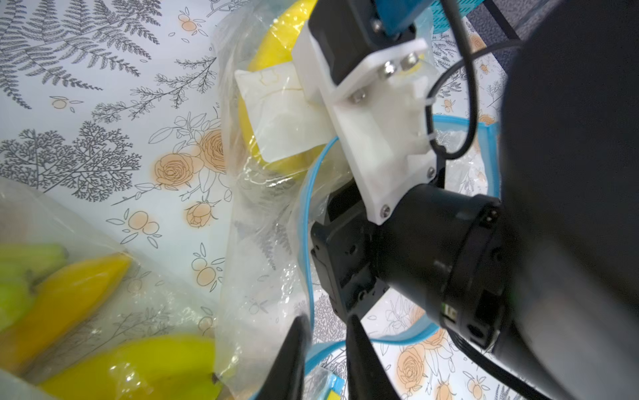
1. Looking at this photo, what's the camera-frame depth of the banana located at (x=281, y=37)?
14.7 centimeters
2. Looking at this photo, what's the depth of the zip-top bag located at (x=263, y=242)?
18.4 centimeters
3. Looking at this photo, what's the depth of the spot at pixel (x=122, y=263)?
13.8 centimeters
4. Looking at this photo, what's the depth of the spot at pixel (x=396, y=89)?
9.4 centimeters
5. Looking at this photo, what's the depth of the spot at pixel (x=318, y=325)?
17.9 centimeters
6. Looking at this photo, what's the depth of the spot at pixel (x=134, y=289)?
15.0 centimeters
